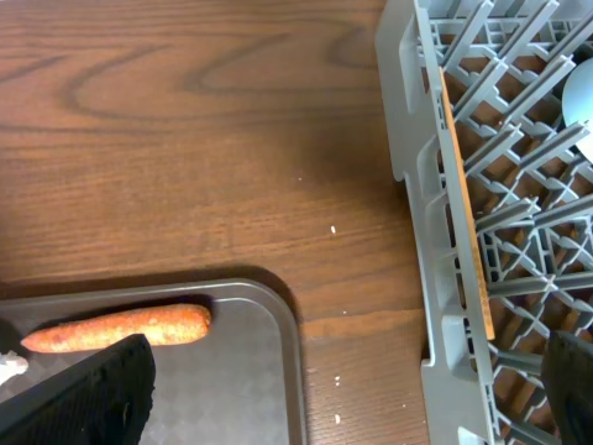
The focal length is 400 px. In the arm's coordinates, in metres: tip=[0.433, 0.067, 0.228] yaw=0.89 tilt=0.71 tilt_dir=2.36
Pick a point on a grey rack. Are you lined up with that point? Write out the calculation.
Grey rack: at (584, 233)
Spot straight below the gripper: (314, 344)
Gap right in the image: about 0.232 m
Gap up in the image: about 0.093 m
Image right, in the arm's axes = (cos(yaw), sin(yaw)) = (cos(0.89), sin(0.89)) = (0.629, 0.777)
Image up, in the arm's axes = (-sin(yaw), cos(yaw)) = (-0.777, 0.629)
Move = gap right * image right + gap up * image up = 0.232 * (0.629, 0.777) + 0.093 * (-0.777, 0.629) = (0.074, 0.239) m
New position = tip + move = (0.433, 0.067) + (0.074, 0.239) = (0.507, 0.306) m
Distance to move = sqrt(0.074^2 + 0.239^2) = 0.250 m
Lined up (within 0.02 m)? 0.250 >= 0.02, so no
